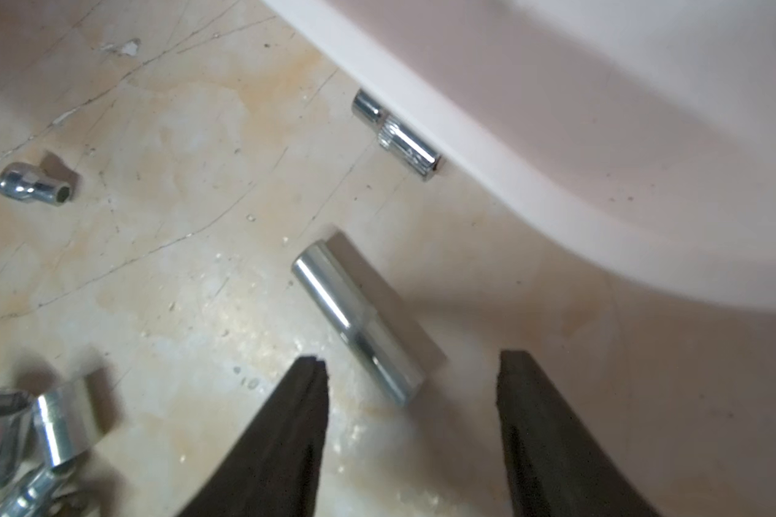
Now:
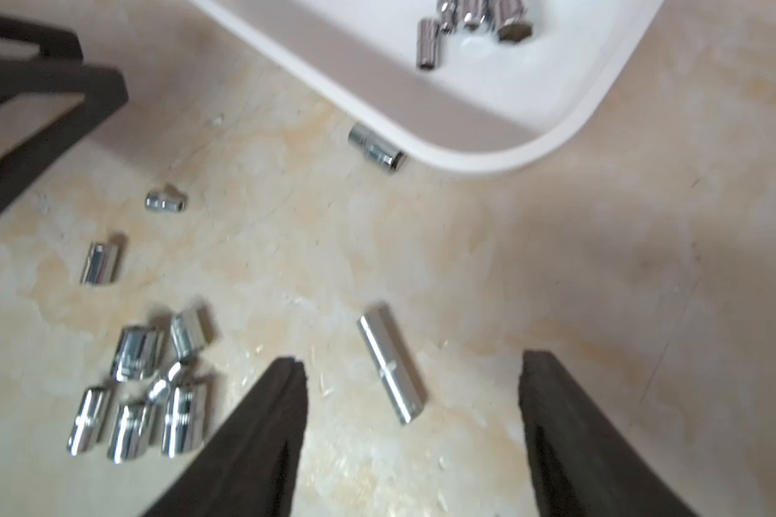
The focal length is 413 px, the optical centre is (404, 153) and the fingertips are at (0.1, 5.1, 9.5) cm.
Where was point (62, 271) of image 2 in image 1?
out of view
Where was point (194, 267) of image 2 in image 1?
[88, 299]
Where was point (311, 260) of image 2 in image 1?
[279, 311]
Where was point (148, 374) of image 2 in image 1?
[2, 481]
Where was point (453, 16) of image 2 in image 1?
out of view
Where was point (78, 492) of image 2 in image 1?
out of view
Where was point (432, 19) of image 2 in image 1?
out of view
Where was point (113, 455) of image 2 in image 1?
out of view
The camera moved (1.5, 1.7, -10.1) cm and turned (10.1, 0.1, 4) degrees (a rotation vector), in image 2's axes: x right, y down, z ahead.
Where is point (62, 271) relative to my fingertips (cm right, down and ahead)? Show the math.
Match in image 1: out of view, so can't triangulate
Estimated depth ≈ 24.0 cm
Right of the camera ≈ -20.0 cm
Down from the camera ≈ 6.4 cm
From the fingertips = (right, down, depth) - fingertips = (-20.0, 6.4, 24.0) - (0.1, 5.1, 9.5) = (-20.1, 1.3, 14.5) cm
Between the fingers? no
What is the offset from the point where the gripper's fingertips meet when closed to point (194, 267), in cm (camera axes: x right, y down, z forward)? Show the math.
Match in image 1: (88, 299)
Lens distortion: small
Corrected for the turn = (88, 299) rotated by (-10.1, -0.1, -4) degrees = (73, 412)
Shift in y = 412 - 267 = 145 px
Pixels from centre = 412 - 153 = 259 px
Depth = (focal length × move down - pixels from centre × move ahead) / shift = (413 × 1.7 - 259 × (-10.1)) / 145 = (702.1 - (-2615.9)) / 145 = 3318 / 145 = 22.9 cm
Right of the camera ≈ -11.7 cm
Down from the camera ≈ 5.9 cm
From the fingertips = (right, down, depth) - fingertips = (-11.7, 5.9, 22.9) - (0.1, 5.1, 9.5) = (-11.8, 0.8, 13.4) cm
Between the fingers? no
